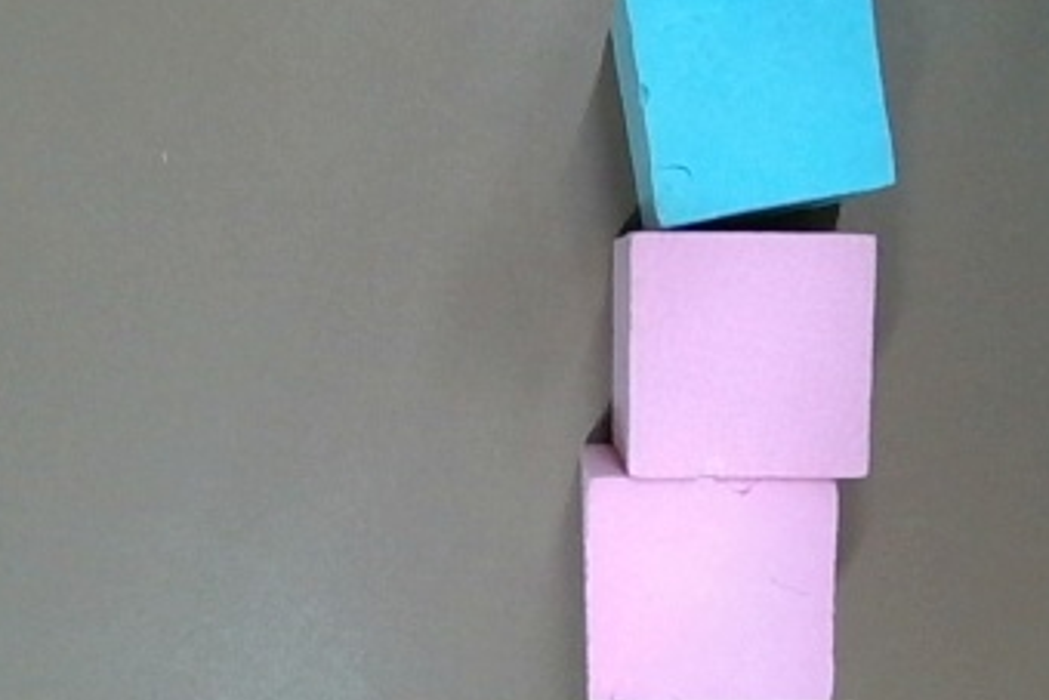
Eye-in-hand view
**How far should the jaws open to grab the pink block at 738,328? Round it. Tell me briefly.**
6 centimeters wide.

